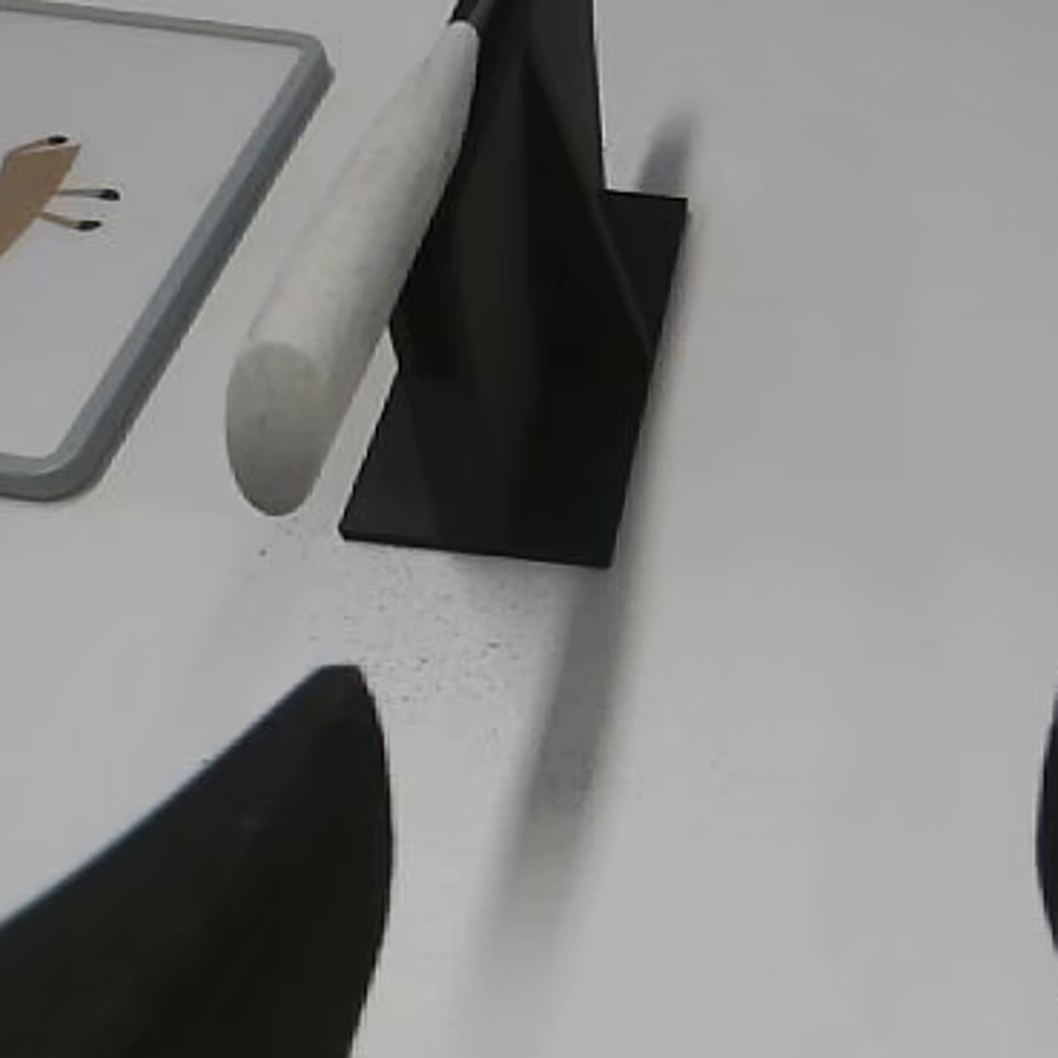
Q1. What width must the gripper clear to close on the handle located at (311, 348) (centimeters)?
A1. 2.0 centimeters

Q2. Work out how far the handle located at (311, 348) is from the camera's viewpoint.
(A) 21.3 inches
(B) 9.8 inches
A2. B

